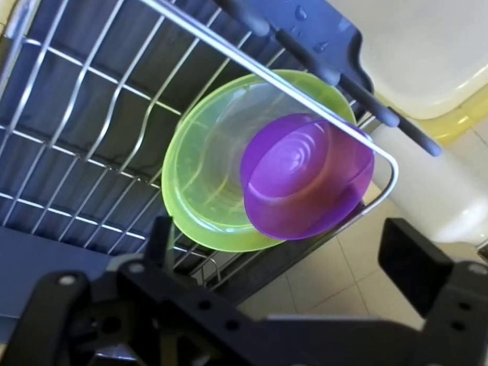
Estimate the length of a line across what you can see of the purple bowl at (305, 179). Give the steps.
Physical span ≈ 11.5 cm
Edge pixels: (246, 148), (350, 211)
Apparent span = √((350 − 246)² + (211 − 148)²) = 122 px
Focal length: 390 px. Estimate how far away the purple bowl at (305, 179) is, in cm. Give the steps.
Distance from the camera = focal length × physical span ÷ apparent span = 390 × 11.5 ÷ 122 = 36.8 cm
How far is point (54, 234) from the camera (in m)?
0.427
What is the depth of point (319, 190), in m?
0.381
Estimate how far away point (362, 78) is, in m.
0.352
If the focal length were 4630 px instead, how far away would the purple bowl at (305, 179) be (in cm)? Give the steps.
Distance from the camera = focal length × physical span ÷ apparent span = 4630 × 11.5 ÷ 122 = 436.4 cm
